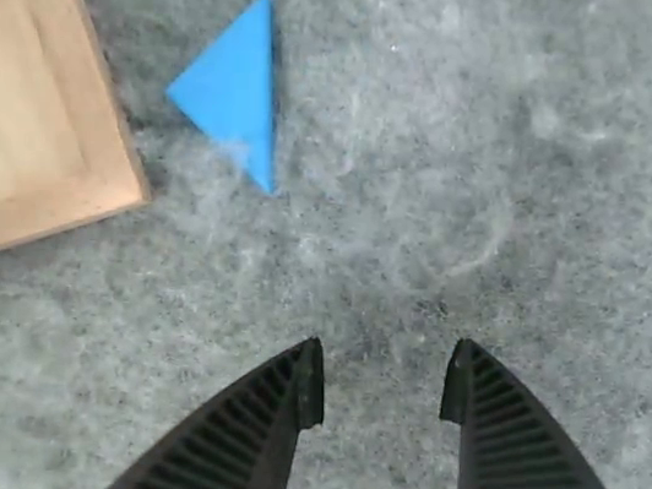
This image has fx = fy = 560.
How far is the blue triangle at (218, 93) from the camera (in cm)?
13.3
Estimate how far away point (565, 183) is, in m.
0.150
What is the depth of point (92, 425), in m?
0.141
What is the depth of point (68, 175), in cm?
13.4
